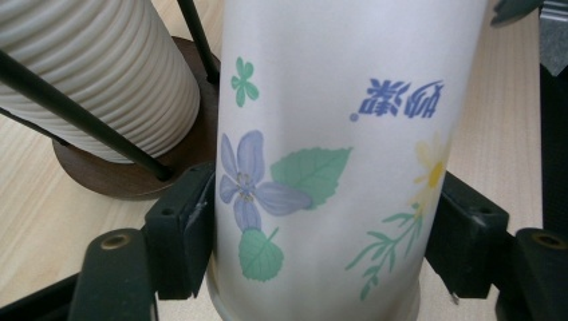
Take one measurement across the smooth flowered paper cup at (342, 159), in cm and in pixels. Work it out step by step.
Physical size ≈ 4.4 cm
Edge pixels: (218, 151), (444, 166)
Size in pixels = √((444 − 218)² + (166 − 151)²) = 226 px
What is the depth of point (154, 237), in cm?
6.1
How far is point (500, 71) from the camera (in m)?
0.188
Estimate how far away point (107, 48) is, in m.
0.097
